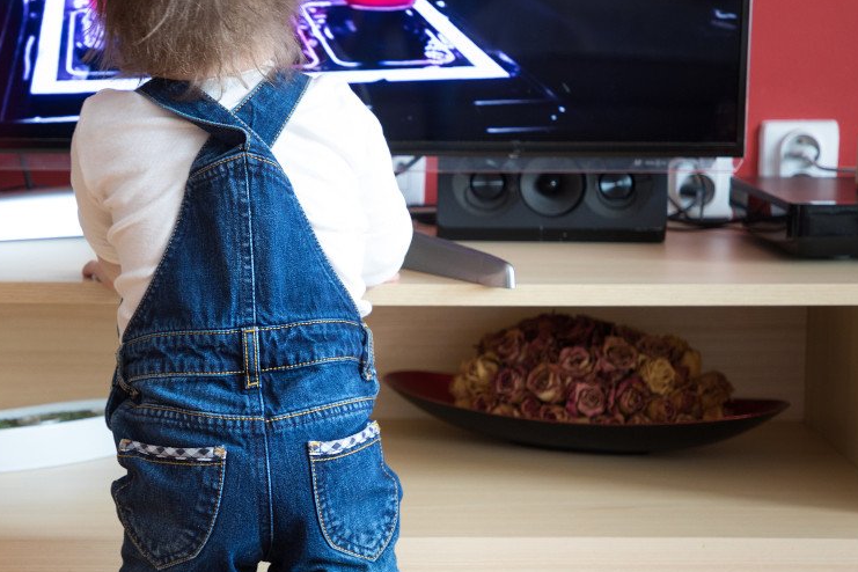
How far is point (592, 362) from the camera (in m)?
1.885
